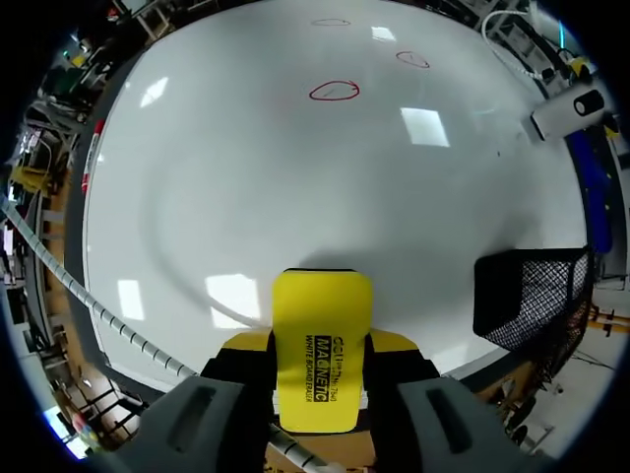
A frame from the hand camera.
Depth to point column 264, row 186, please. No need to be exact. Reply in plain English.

From where the picture was taken, point column 264, row 186 is about 14 cm away.

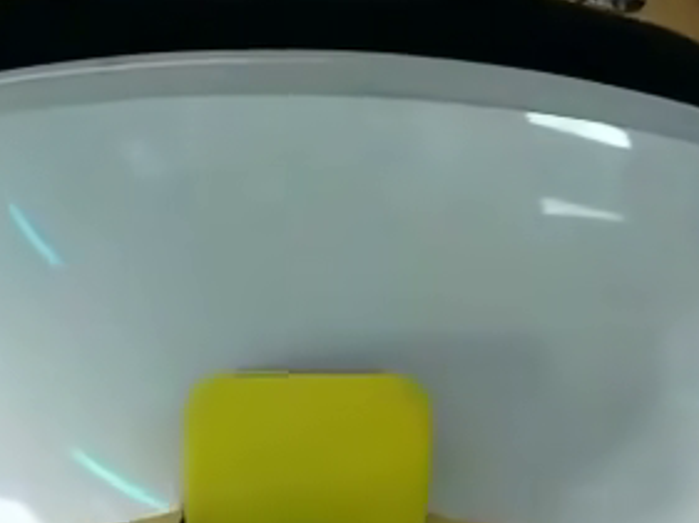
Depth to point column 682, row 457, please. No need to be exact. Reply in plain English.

From where the picture was taken, point column 682, row 457 is about 13 cm away.

